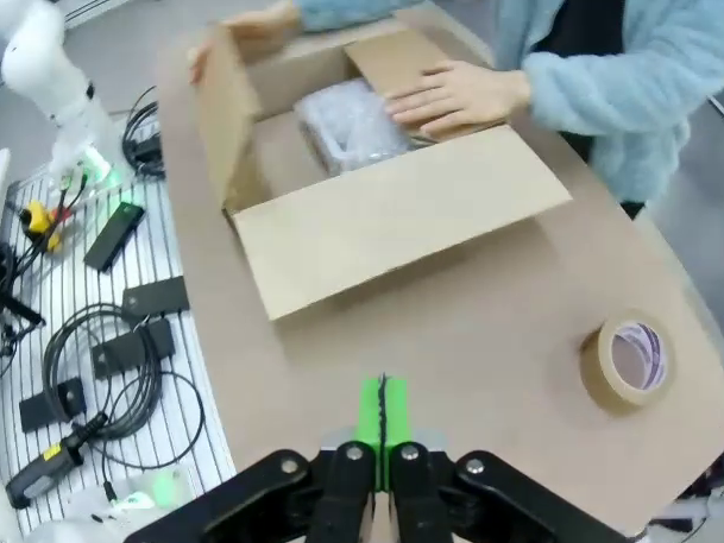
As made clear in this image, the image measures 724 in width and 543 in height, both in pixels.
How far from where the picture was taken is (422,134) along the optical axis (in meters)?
0.484

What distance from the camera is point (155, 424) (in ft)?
1.812

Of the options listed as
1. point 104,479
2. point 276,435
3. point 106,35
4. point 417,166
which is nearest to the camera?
point 276,435

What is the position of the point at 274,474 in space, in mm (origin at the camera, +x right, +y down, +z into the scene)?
(-21, 49, 93)

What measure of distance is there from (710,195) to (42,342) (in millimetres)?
2661

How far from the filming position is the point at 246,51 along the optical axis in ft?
1.824

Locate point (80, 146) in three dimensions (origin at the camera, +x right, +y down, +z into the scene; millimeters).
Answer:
(-573, -260, 705)

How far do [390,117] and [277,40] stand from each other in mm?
235

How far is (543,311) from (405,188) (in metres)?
0.216

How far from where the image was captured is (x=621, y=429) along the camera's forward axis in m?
0.391

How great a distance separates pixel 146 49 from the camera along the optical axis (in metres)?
2.427

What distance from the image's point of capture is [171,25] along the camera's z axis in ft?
8.444

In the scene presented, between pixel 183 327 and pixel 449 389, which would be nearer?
pixel 449 389

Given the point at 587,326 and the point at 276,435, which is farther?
the point at 587,326

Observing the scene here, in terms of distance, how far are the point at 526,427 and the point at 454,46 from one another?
0.677 meters

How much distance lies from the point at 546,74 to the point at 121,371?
2.388 feet

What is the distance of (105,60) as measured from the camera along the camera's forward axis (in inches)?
95.93

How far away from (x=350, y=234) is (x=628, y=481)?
409 mm

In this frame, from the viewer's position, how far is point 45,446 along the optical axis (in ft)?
1.709

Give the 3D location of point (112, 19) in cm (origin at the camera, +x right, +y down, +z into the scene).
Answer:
(-220.1, -226.4, 281.8)

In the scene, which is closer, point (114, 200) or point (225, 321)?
point (225, 321)

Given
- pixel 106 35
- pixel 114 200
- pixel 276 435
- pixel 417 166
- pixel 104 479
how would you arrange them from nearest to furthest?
pixel 276 435 → pixel 417 166 → pixel 104 479 → pixel 114 200 → pixel 106 35

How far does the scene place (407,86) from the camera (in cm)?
50.9
